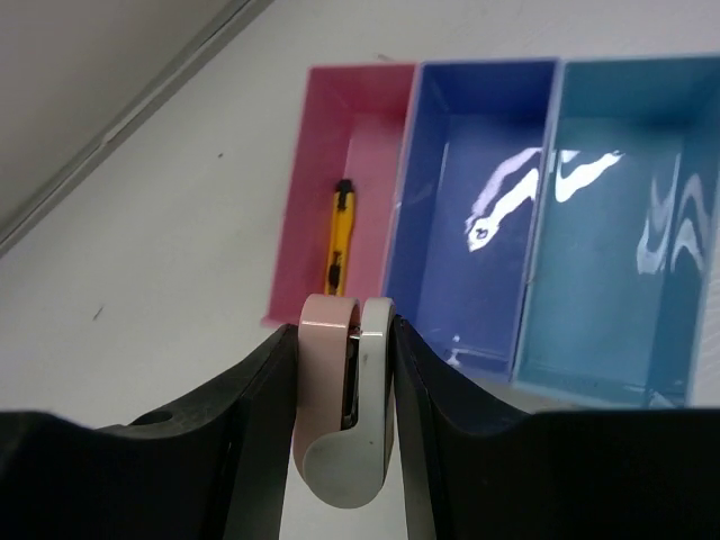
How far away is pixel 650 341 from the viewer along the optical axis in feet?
0.833

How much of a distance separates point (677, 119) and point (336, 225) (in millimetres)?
222

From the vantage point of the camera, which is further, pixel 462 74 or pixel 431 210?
pixel 431 210

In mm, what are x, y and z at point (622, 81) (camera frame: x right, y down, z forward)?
(135, -99, 228)

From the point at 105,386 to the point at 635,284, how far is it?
0.453 m

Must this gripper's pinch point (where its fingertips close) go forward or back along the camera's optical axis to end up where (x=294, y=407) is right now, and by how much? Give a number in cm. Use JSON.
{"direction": "back", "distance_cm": 2.2}

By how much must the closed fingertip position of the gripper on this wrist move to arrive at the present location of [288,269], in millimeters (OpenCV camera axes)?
(-42, -22, 138)

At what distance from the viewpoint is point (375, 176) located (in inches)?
12.96

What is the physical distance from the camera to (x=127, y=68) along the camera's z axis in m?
0.421

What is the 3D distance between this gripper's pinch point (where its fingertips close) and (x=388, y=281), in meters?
0.104

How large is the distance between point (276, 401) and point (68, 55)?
1.407 feet

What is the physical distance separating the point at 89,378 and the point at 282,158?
29.2cm

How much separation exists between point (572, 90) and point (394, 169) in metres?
0.125

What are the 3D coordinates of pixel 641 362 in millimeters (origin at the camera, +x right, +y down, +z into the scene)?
(162, 52, 255)

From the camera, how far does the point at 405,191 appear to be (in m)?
0.252

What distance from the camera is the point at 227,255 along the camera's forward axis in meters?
0.382

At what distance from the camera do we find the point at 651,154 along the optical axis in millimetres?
261

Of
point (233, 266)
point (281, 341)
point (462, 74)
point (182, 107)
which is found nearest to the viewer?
point (281, 341)

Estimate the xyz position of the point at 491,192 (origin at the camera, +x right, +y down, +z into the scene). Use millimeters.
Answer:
(86, -54, 296)

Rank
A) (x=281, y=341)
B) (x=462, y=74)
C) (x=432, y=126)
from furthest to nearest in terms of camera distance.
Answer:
(x=432, y=126)
(x=462, y=74)
(x=281, y=341)

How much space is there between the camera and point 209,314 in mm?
384

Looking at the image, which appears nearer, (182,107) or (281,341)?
(281,341)

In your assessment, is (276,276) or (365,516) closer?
(276,276)

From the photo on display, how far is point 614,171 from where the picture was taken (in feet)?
0.881

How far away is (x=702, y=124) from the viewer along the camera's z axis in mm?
227

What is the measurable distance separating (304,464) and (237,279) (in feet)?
0.843

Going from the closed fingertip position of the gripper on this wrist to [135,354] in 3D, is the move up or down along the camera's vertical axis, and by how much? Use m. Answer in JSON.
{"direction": "down", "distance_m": 0.057}
